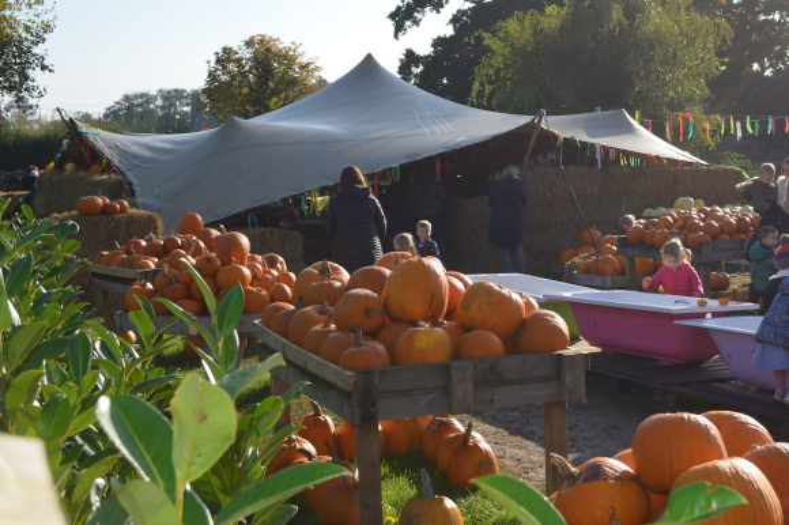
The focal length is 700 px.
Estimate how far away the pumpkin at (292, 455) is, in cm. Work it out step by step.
Opposite edges: (265, 473), (316, 451)
True size ≈ 26.7 cm
Apparent size = sqrt((316 - 265)^2 + (473 - 451)^2) = 56 px
Distance = focal length * true size / apparent size = 700 * 26.7 / 56 = 333.8 cm
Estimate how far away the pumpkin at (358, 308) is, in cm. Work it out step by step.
Opposite edges: (332, 314), (384, 314)
True size ≈ 22.9 cm
Apparent size = 384 - 332 = 52 px
Distance = focal length * true size / apparent size = 700 * 22.9 / 52 = 308.3 cm
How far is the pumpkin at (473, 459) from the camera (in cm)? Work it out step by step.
Opposite edges: (469, 422), (498, 473)
True size ≈ 29.8 cm
Apparent size = sqrt((498 - 469)^2 + (473 - 422)^2) = 59 px
Distance = focal length * true size / apparent size = 700 * 29.8 / 59 = 353.6 cm
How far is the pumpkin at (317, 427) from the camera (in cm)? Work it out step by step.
Opposite edges: (302, 415), (337, 451)
True size ≈ 26.9 cm
Apparent size = sqrt((337 - 302)^2 + (451 - 415)^2) = 50 px
Distance = focal length * true size / apparent size = 700 * 26.9 / 50 = 376.6 cm
